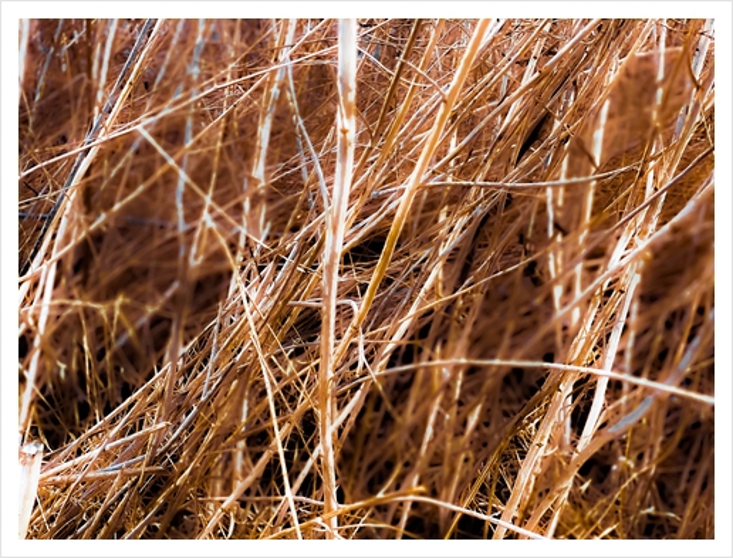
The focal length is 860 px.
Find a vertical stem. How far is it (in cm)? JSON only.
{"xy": [335, 254], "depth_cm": 55.1}
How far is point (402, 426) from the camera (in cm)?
56.4
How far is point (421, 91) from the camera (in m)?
0.559
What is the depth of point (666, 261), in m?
0.551
